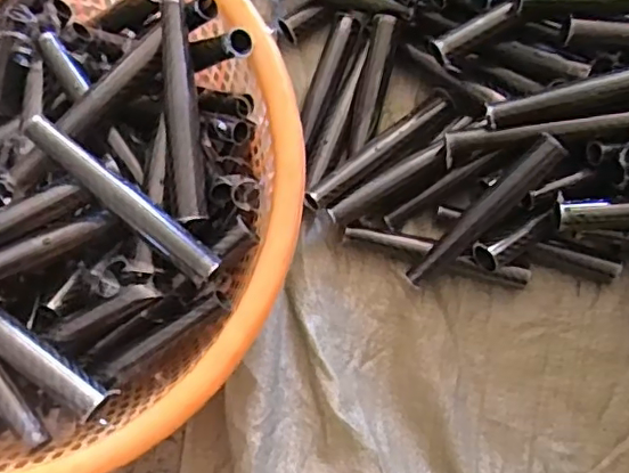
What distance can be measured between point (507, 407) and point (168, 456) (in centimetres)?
26.5

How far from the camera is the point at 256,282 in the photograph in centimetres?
40.6

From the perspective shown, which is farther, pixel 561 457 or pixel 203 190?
pixel 561 457

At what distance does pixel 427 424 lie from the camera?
489 mm

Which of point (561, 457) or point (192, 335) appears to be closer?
point (192, 335)

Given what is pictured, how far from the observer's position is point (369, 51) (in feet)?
1.715

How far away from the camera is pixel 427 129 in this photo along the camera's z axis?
51.5 centimetres

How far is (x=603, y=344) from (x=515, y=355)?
0.224 feet

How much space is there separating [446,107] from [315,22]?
0.442 ft

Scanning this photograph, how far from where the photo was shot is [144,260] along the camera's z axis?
1.400 ft

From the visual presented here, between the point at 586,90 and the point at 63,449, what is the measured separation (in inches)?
17.10

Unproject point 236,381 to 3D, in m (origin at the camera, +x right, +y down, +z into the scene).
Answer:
(-0.055, 0.102, 0.456)

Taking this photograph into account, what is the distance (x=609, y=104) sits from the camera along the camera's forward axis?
1.527 feet

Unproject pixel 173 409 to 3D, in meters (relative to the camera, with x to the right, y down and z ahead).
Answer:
(-0.085, 0.105, 0.394)

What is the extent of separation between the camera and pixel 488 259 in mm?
472

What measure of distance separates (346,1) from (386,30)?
0.043 m

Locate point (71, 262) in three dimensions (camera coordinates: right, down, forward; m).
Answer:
(-0.168, 0.018, 0.452)

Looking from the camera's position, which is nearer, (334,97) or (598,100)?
(598,100)

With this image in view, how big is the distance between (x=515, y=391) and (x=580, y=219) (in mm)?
145

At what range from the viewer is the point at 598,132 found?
0.467 meters

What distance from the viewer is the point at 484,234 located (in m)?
0.474
